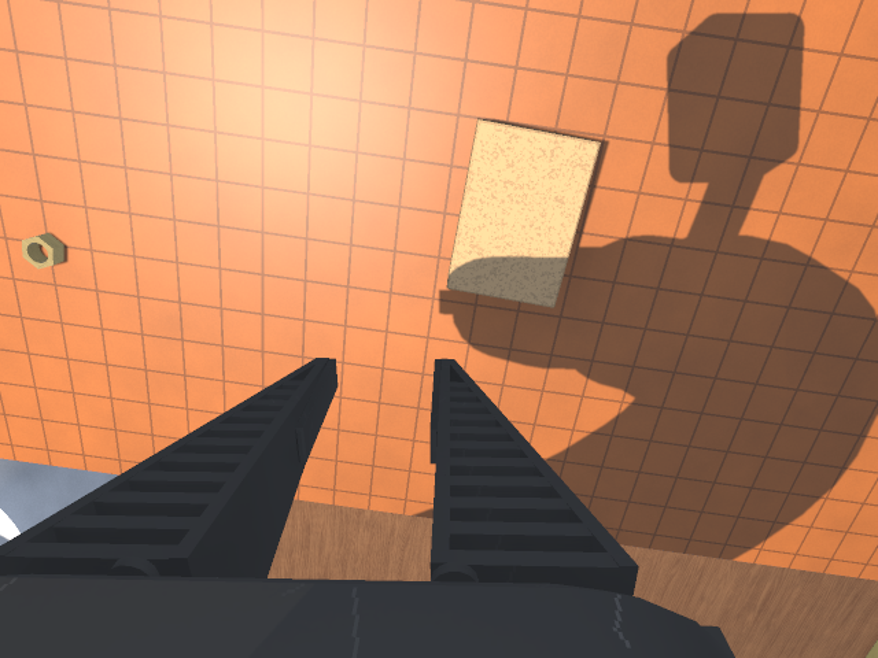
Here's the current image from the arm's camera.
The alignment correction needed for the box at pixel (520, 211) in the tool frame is 0.041 meters to the right and 0.029 meters up.
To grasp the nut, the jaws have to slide left.
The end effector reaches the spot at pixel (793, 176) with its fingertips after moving 0.147 meters to the right, 0.040 meters up and 0.089 meters forward.
